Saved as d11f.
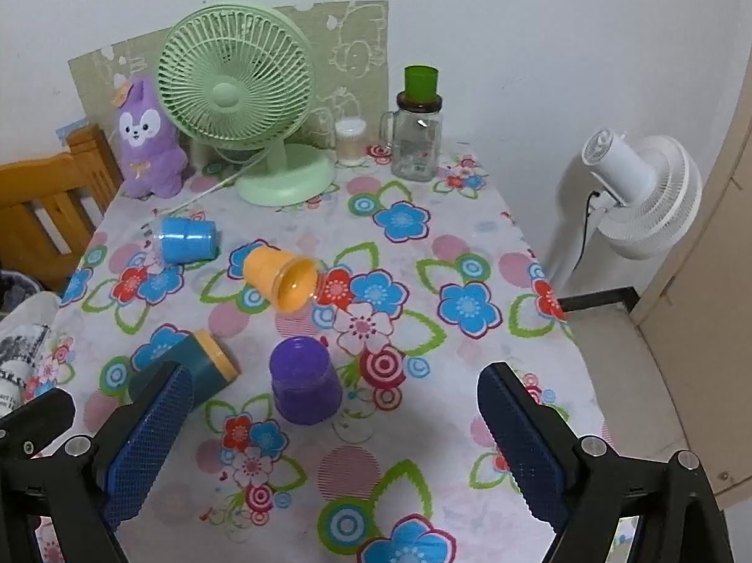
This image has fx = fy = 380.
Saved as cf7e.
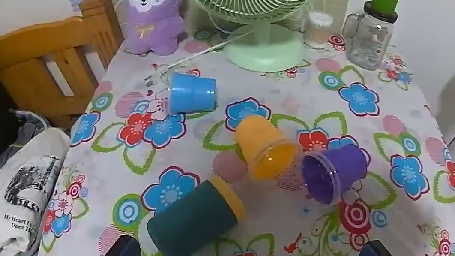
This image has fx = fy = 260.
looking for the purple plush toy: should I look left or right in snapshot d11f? left
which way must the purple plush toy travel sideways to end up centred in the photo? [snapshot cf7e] right
